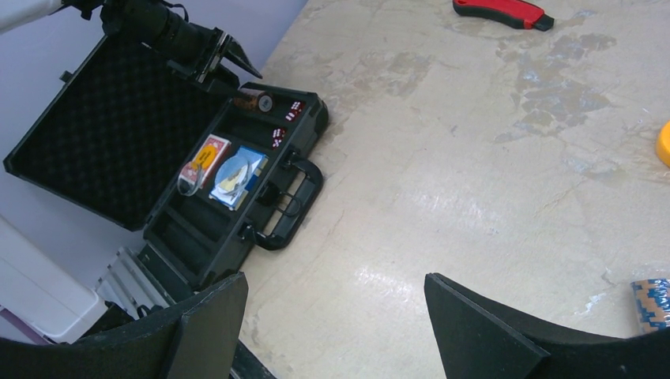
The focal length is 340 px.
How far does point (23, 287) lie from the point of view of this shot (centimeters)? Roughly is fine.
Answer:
Estimated at 35 cm.
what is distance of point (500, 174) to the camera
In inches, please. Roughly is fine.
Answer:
It's about 15 in away.
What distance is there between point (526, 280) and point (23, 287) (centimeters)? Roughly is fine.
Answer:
About 50 cm, straight-line.
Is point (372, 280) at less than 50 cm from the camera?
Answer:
Yep.
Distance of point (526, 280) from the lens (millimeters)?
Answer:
Looks like 320 mm.
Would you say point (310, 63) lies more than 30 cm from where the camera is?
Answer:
Yep.
